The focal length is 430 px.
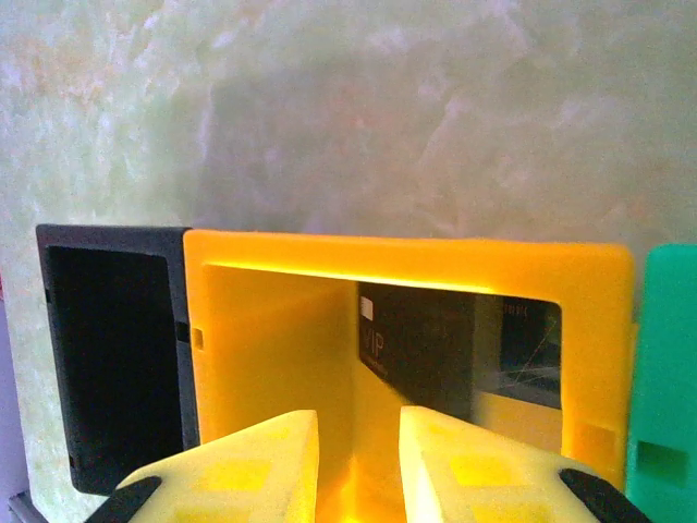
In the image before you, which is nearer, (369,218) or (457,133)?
(457,133)

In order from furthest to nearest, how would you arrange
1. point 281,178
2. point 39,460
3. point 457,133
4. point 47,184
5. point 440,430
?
point 39,460 → point 47,184 → point 281,178 → point 457,133 → point 440,430

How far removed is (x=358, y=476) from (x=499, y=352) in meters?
0.100

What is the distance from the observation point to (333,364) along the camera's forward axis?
0.186 meters

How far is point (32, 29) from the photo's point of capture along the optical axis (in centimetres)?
35.0

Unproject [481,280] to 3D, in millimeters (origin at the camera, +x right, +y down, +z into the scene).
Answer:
(25, 4, 83)

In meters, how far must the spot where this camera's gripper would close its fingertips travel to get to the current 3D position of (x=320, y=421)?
0.097

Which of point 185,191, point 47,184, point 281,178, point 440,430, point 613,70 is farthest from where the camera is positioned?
point 47,184

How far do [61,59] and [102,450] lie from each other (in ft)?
0.972

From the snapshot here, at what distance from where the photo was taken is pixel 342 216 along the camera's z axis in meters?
0.195

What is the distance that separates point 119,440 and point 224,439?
0.640 ft

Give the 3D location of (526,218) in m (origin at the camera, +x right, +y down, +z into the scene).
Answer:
(0.062, -0.015, 0.149)

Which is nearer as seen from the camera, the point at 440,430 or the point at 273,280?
the point at 440,430

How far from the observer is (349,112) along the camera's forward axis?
0.606 feet

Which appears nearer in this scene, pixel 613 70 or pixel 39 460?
pixel 613 70

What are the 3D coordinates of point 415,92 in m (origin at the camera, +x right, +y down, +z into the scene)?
(0.025, -0.067, 0.166)

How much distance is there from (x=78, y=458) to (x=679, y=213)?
0.283 m

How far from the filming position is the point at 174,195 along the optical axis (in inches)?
10.53

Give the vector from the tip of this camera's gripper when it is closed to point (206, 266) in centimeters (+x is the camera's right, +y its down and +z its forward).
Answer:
(-4.6, -3.5, 3.8)

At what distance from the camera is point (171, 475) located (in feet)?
0.211

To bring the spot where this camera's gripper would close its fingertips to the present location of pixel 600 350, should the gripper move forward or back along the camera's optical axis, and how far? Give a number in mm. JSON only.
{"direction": "back", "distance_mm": 19}

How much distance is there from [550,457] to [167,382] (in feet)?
0.744

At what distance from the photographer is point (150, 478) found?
64 mm

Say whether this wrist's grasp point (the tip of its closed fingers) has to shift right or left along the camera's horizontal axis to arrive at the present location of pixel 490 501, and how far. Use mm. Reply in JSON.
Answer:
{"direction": "right", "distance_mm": 17}

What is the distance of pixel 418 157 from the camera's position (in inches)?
6.66

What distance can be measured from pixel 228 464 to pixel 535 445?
124 millimetres

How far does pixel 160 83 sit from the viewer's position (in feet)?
0.852
